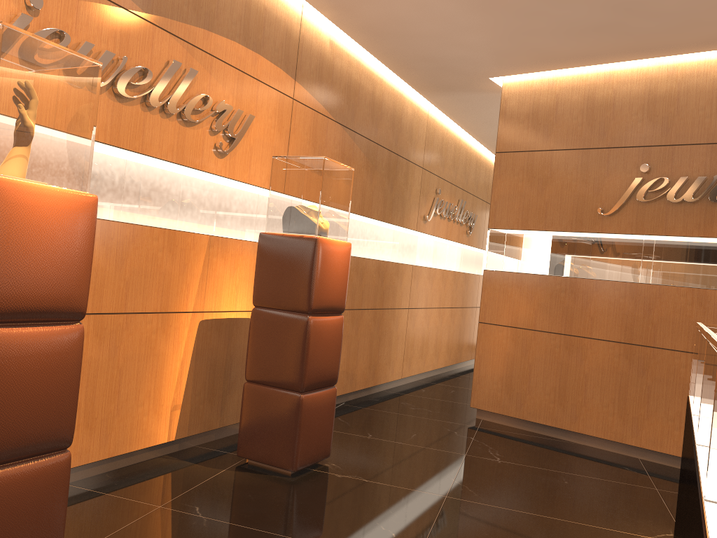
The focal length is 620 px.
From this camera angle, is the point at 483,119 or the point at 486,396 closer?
the point at 486,396

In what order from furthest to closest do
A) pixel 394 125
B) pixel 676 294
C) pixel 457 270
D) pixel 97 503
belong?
pixel 457 270
pixel 394 125
pixel 676 294
pixel 97 503

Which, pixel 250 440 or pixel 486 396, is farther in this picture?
pixel 486 396

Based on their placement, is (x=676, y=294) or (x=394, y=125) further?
(x=394, y=125)

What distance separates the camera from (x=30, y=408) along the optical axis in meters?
2.18

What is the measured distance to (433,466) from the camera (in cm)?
435

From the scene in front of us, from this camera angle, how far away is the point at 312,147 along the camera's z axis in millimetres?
5161

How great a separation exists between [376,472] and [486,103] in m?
4.44

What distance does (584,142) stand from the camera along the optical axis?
554cm

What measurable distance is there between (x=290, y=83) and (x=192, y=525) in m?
3.24

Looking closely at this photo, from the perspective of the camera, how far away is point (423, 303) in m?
7.73

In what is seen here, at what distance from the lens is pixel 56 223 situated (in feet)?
7.23

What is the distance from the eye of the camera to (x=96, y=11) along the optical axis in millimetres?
3215

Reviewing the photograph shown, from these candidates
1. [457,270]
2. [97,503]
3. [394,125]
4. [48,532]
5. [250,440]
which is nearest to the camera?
[48,532]

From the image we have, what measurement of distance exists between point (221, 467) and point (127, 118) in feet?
7.10

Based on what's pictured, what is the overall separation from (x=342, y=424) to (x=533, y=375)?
1.82 metres

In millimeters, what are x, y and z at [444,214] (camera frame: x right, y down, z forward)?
(1119, -702, 8033)

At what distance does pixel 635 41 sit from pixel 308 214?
3.01m

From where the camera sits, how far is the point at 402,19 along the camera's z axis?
4.88 meters

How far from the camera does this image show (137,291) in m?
3.63

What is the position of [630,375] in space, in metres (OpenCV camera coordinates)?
(2.27, 0.88, 5.18)

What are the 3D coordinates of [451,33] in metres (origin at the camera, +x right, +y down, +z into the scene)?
(0.76, -1.91, 5.06)

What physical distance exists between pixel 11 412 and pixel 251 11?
3196 mm
